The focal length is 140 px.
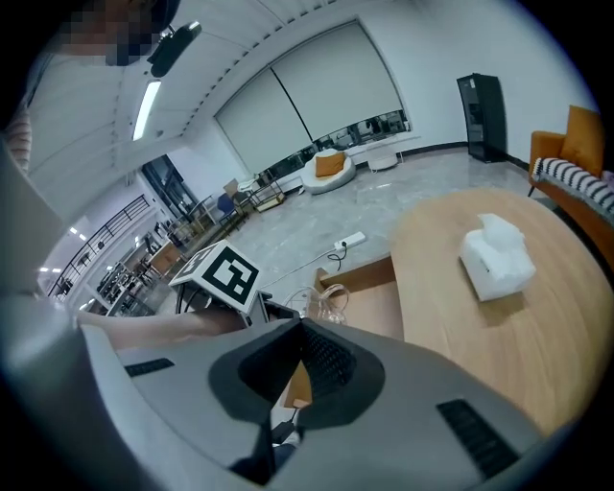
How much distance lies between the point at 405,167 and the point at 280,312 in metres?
2.386

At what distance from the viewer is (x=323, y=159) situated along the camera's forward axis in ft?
7.192

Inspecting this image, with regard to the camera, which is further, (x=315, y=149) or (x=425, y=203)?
(x=315, y=149)

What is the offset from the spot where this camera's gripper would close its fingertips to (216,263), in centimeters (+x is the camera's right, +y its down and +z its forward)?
(-8.2, -3.8, 3.1)

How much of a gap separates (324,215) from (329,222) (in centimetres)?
19.3

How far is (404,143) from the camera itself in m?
1.802

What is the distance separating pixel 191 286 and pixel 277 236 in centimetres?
163.3

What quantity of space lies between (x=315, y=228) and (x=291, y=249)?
32.7 cm

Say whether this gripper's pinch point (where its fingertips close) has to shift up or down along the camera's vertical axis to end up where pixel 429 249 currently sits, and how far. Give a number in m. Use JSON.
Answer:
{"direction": "up", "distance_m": 0.051}

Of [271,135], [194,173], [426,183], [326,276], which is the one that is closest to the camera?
[326,276]

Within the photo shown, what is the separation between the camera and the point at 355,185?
1.854 m

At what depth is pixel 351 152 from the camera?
7.362 feet

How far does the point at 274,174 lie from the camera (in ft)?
10.390

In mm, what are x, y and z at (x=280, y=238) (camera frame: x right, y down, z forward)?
(-257, -122, 1664)

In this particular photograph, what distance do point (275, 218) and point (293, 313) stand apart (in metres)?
2.234

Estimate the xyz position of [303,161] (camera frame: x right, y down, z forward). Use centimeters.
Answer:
(1.9, -185.3, 280.1)

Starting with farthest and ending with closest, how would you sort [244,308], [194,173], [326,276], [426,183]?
[194,173]
[426,183]
[326,276]
[244,308]

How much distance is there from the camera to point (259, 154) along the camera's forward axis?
113.78 inches

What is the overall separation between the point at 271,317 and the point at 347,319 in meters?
0.254

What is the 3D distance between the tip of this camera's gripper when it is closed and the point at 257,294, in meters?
0.069

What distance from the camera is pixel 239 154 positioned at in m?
2.995

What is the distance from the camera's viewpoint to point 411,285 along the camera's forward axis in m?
0.203

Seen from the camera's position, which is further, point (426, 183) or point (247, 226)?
point (247, 226)

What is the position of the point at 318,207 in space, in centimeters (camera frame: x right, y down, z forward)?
(19.8, -53.6, 183.5)

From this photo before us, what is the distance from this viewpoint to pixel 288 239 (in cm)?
154.8

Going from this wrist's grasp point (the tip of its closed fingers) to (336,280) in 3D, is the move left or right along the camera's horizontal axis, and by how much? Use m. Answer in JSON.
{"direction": "right", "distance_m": 0.109}
